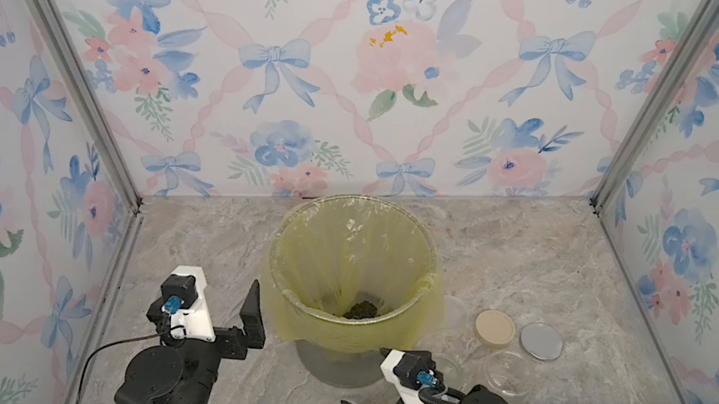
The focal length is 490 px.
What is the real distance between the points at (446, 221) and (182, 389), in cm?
85.0
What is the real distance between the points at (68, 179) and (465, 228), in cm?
88.1
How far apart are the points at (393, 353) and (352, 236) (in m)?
0.315
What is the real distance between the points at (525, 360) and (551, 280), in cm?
22.6
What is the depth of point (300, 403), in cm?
90.9
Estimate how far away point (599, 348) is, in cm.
98.2
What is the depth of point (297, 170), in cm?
120.3
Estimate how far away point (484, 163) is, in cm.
119.7
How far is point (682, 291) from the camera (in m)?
0.985
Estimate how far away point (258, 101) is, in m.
1.062
